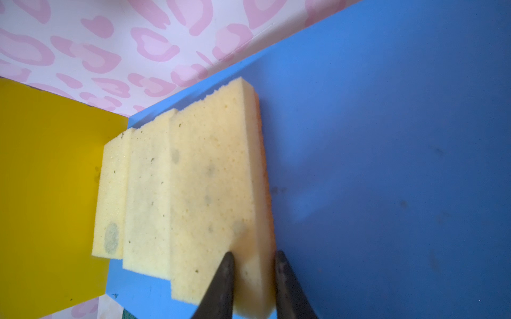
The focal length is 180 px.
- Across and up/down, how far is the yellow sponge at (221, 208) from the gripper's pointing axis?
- left: 1.7 centimetres and up: 2.2 centimetres
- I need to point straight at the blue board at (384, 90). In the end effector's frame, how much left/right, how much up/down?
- right: 6.2 centimetres and up: 7.8 centimetres
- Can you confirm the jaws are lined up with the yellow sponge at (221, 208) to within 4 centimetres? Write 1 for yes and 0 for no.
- 1
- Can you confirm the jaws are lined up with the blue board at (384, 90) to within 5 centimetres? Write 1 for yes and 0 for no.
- 0
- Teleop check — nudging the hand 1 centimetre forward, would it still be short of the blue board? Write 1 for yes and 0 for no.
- 1
